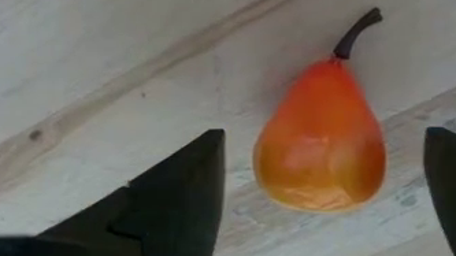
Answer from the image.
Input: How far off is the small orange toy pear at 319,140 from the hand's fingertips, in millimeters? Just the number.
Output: 11
